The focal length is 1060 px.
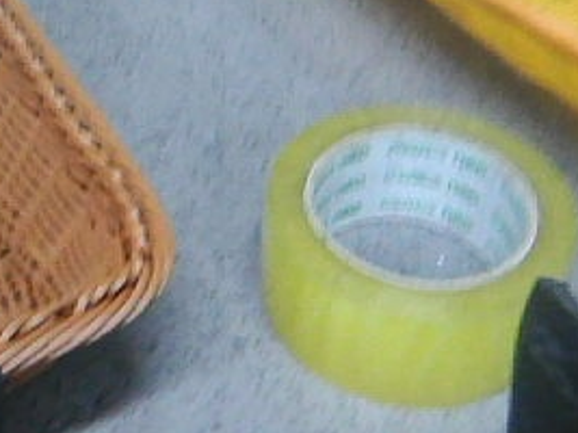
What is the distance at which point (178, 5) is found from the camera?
53.4 cm

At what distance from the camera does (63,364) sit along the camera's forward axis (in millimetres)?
372

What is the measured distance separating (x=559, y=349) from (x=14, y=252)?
1.013 ft

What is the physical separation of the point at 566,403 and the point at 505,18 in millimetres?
357

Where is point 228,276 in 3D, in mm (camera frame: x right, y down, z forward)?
(-23, 23, 408)

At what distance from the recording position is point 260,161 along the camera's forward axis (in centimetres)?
45.6

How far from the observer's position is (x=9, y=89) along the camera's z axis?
395mm

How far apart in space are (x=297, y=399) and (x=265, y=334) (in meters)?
0.030

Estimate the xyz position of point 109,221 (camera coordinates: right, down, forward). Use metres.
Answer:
(-0.058, 0.002, 0.344)

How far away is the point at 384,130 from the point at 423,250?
0.178ft

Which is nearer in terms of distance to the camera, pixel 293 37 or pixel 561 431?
pixel 561 431

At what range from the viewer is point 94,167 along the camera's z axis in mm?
351

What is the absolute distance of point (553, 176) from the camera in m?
0.389

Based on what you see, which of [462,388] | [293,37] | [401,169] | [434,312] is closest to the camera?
[434,312]

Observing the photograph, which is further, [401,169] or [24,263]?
[401,169]

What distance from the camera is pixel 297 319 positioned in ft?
1.209

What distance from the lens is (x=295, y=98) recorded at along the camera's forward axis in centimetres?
48.6

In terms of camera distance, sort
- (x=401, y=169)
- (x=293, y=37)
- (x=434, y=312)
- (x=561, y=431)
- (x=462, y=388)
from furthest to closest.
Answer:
(x=293, y=37) > (x=401, y=169) > (x=462, y=388) > (x=434, y=312) > (x=561, y=431)

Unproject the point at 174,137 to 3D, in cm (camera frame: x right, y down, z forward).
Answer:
(-5.0, -3.5, 46.2)

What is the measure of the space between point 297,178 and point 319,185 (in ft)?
0.047

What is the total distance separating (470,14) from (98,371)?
0.732ft

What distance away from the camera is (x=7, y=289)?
1.241ft

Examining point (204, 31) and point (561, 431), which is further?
point (204, 31)
